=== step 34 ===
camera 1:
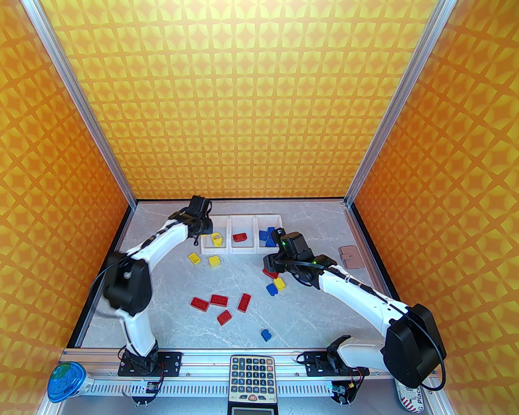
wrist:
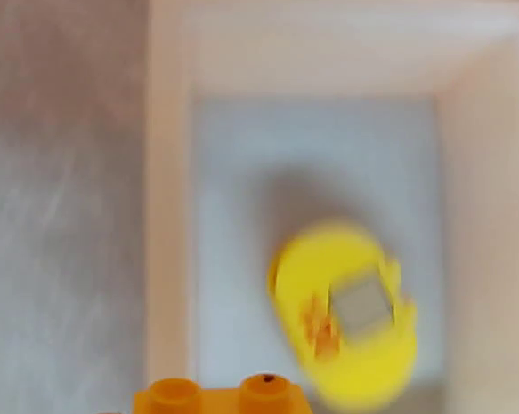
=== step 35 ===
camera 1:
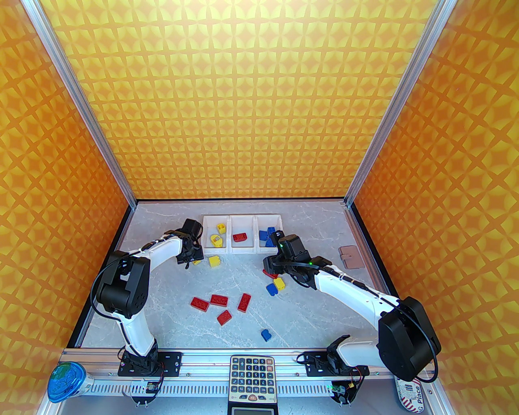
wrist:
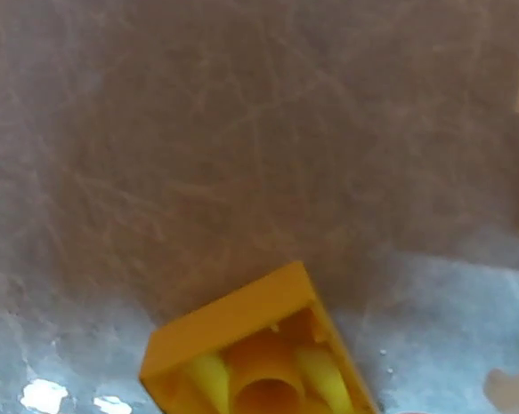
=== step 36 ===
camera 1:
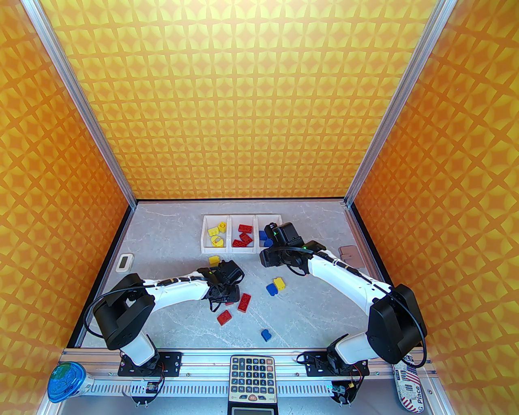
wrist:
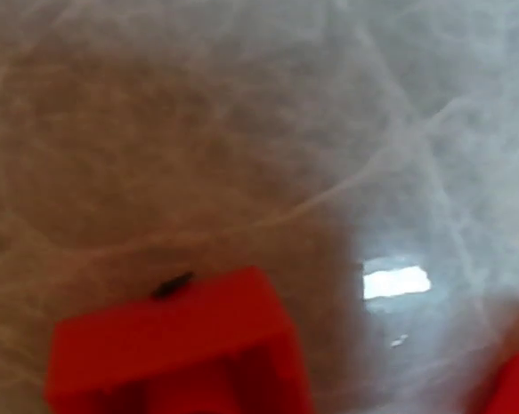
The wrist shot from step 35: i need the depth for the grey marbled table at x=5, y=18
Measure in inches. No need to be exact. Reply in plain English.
I'd say 4 inches.
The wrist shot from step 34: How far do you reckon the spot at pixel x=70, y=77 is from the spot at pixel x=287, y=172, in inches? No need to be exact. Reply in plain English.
I'd say 4 inches.
